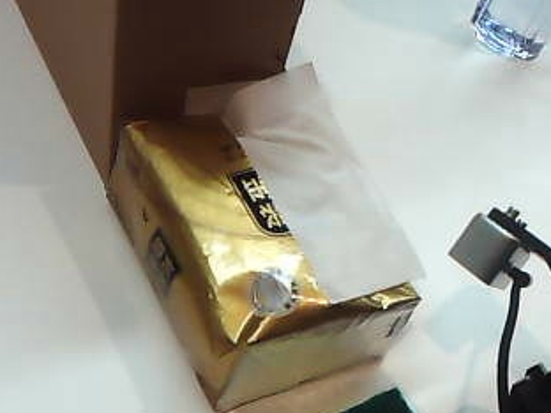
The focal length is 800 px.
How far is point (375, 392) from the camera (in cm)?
41.2
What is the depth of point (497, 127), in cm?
57.1
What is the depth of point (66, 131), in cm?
43.8
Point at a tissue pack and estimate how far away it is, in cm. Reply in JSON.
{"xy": [256, 323], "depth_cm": 34.2}
